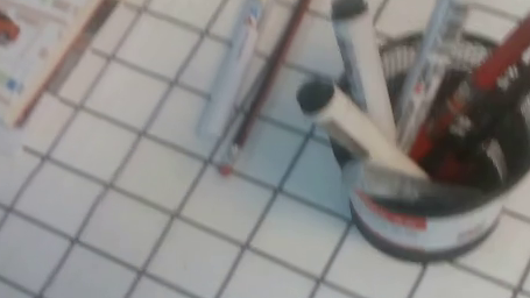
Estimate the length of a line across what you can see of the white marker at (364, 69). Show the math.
Physical size ≈ 1.5 cm
Opposite edges: (346, 74), (381, 65)
Apparent size = sqrt((381 - 346)^2 + (74 - 65)^2) = 36 px
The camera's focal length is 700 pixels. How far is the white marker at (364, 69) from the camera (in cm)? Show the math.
Depth = focal length * physical size / apparent size = 700 * 1.5 / 36 = 29.2 cm
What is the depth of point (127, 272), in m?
0.406
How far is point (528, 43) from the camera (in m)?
0.292
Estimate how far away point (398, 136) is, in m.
0.329
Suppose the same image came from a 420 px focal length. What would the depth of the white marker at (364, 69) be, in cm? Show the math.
Depth = focal length * physical size / apparent size = 420 * 1.5 / 36 = 17.5 cm
